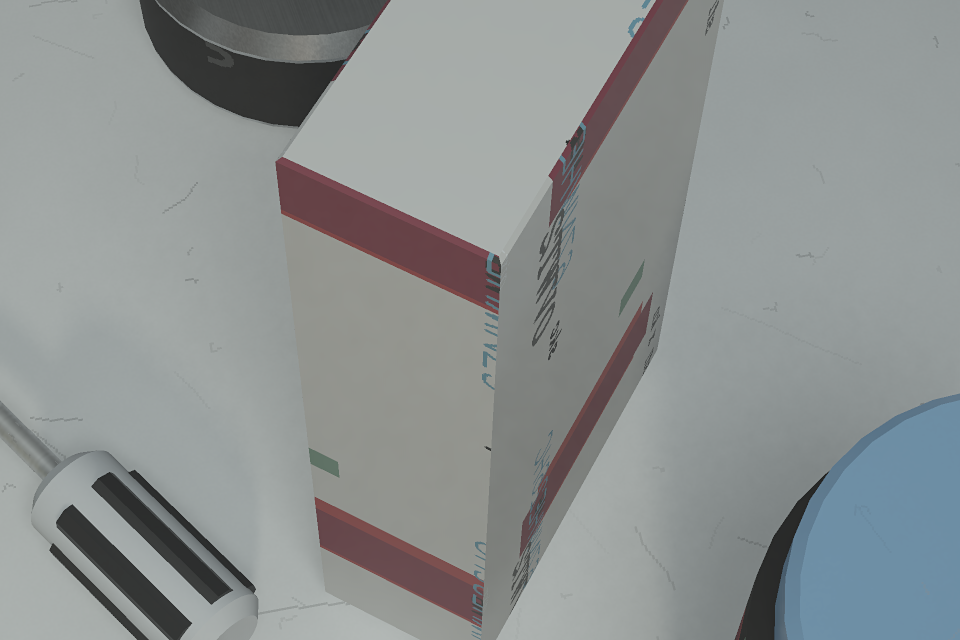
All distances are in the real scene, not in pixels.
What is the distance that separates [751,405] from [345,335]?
6.11 inches

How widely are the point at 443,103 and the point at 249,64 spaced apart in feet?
0.589

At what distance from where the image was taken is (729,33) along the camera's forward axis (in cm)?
52.1

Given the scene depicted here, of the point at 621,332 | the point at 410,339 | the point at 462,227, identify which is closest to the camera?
the point at 462,227

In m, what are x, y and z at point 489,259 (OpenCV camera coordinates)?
(0.001, -0.008, 0.297)

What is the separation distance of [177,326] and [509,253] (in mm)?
194

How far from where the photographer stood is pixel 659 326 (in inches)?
18.25

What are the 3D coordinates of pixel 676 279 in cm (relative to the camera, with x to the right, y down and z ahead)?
(4.5, -0.9, 48.6)

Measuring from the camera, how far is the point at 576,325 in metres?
0.370

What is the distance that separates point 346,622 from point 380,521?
53 millimetres

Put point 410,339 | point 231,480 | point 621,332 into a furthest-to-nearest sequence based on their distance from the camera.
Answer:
point 231,480 → point 621,332 → point 410,339

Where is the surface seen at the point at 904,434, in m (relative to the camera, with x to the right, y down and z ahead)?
(0.066, 0.018, 0.331)

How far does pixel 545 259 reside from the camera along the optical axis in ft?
1.057

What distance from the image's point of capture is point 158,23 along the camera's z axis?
19.41 inches

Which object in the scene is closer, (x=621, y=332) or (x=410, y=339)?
(x=410, y=339)

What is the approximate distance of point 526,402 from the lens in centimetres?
35.8

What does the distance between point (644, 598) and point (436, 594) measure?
0.179ft

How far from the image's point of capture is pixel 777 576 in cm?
33.7

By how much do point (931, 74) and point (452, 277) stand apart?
0.245 m

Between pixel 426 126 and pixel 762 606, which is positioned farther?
pixel 762 606

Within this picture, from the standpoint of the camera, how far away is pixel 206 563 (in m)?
0.427

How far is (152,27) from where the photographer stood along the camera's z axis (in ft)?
1.641

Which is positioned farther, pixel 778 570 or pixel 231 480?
pixel 231 480
